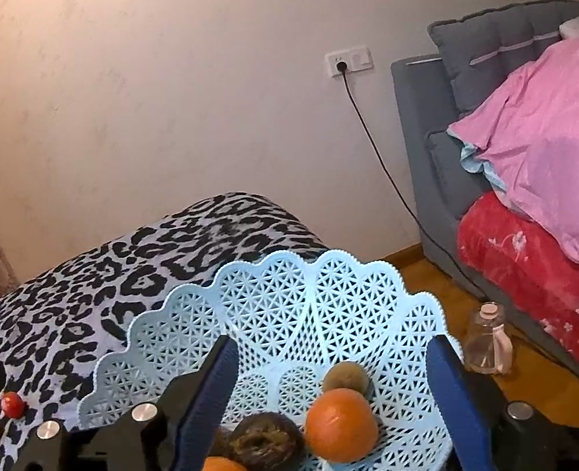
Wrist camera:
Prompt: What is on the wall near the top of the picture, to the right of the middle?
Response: It is a white power outlet with a black cord plugged into it.

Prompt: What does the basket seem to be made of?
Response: It seems to be made of plastic.

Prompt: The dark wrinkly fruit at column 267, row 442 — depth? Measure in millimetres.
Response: 155

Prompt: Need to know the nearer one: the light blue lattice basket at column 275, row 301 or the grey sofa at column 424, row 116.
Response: light blue lattice basket

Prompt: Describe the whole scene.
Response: A pale basket with a scalloped rim holds several orange and brownish fruits on a surface covered with a black and grey animal-print cloth, with dark gripper fingers in front. Behind it are a plain wall with a power outlet, a grey sofa with pink and red fabric on it, and a wooden-looking floor.

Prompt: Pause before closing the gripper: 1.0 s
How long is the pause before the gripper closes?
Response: The pause is 1.0 s.

